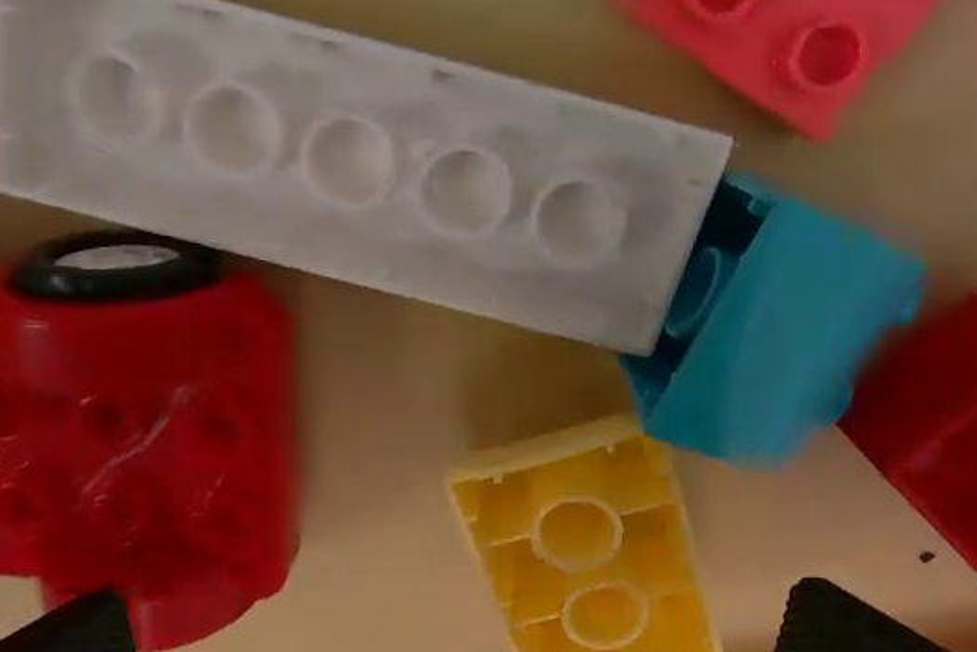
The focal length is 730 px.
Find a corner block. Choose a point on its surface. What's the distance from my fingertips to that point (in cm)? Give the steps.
Where the fingertips would meet: at (458, 625), depth ≈ 9.5 cm
Corner block: at (792, 327), depth ≈ 8.7 cm
Forward = object depth - fingertip depth = 8.7 - 9.5 = -0.8 cm
Right of the fingertips ≈ 4.0 cm
Down from the fingertips ≈ -3.9 cm
Distance = sqrt(forward^2 + right^2 + down^2) = sqrt((-0.8)^2 + 4.0^2 + (-3.9)^2) = 5.6 cm
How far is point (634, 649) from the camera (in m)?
0.117
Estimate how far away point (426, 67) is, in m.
0.095
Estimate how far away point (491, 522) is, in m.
0.113
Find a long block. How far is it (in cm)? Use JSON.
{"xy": [348, 169], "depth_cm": 10.1}
